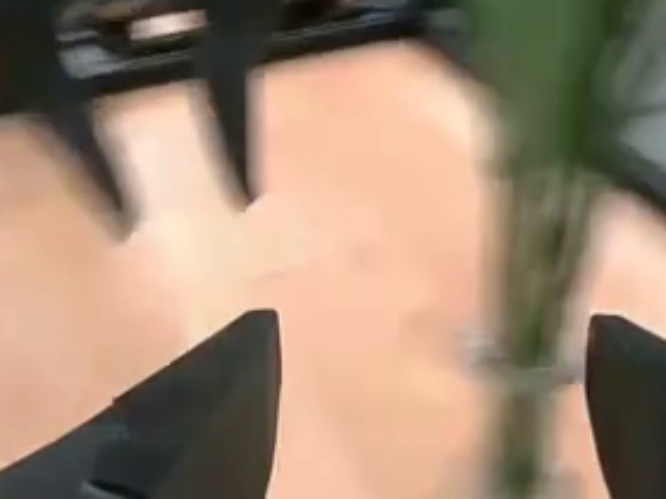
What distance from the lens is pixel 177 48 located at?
2.353 ft

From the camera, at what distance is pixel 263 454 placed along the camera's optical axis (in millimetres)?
95

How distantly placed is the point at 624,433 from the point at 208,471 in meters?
0.050

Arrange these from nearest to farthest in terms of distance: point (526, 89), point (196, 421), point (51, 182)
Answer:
point (196, 421)
point (526, 89)
point (51, 182)

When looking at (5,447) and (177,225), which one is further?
(177,225)

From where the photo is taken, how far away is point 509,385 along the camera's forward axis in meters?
0.186

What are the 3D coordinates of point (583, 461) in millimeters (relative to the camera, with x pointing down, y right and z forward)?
(92, 110, 336)

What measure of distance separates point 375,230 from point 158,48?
0.346 meters

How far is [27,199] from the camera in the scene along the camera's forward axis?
543 mm

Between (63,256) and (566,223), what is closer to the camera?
(566,223)

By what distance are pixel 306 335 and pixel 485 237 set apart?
5.34 inches

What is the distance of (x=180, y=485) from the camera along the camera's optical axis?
65 millimetres

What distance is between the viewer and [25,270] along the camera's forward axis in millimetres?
475

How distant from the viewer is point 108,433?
2.71 inches

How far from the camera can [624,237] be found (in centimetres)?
46.6

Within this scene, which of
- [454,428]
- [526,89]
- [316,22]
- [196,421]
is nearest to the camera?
[196,421]

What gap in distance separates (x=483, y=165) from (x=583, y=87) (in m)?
0.412

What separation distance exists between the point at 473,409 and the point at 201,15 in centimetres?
21.5

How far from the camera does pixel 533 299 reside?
17.3cm

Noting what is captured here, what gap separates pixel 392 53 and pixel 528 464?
569 millimetres

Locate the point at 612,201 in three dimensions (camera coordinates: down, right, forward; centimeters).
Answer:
(-3.2, 18.4, 49.8)

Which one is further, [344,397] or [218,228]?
[218,228]

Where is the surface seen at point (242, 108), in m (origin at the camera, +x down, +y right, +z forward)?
(-0.048, -0.030, 0.260)
